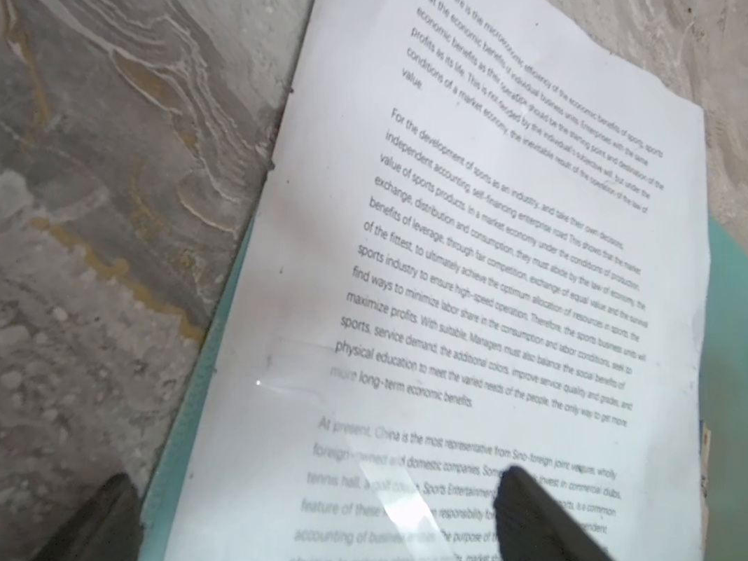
### What is the separation between the fingertips and the sheet at pixel <466, 318> in millimetres?
The sheet at pixel <466, 318> is 82 mm away.

